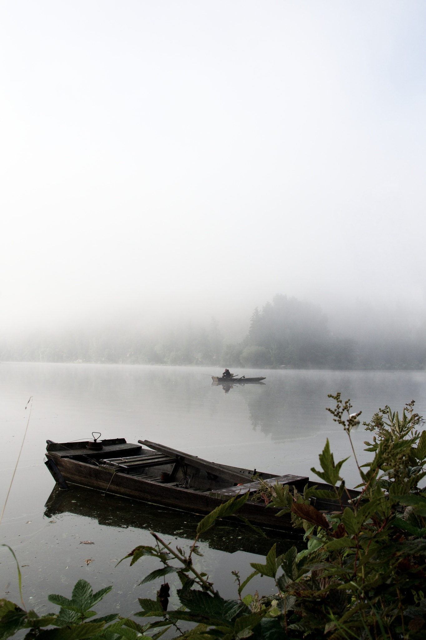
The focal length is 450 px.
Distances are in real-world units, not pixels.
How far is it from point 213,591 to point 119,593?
5.53 metres

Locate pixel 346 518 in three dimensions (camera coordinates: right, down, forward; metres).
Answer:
(0.33, 0.49, 1.10)

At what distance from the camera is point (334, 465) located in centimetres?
116

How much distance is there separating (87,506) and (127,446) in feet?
11.0

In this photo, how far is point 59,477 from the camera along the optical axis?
11.2 m

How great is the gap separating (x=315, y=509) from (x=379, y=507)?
27 cm

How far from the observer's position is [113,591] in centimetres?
604

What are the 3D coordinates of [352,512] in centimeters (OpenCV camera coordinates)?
(34, 48, 110)

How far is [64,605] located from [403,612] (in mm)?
1044

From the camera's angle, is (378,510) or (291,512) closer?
(378,510)

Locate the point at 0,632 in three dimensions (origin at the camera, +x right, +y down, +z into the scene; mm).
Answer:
(-523, 768, 1096)

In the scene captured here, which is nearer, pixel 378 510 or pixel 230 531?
pixel 378 510

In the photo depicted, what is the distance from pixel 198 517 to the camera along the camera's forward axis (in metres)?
8.64

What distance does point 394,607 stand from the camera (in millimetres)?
1164

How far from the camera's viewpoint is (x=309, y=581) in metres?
1.36

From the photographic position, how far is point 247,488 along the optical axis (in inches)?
306

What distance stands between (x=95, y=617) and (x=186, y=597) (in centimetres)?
489

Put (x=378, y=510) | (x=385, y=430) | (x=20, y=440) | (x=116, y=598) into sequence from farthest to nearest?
(x=20, y=440) > (x=116, y=598) > (x=385, y=430) > (x=378, y=510)

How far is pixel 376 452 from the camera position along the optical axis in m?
1.54

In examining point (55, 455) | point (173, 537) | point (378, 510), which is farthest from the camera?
point (55, 455)

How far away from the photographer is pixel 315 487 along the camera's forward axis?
1612 millimetres

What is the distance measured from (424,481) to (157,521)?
521 cm

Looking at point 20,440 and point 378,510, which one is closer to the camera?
point 378,510
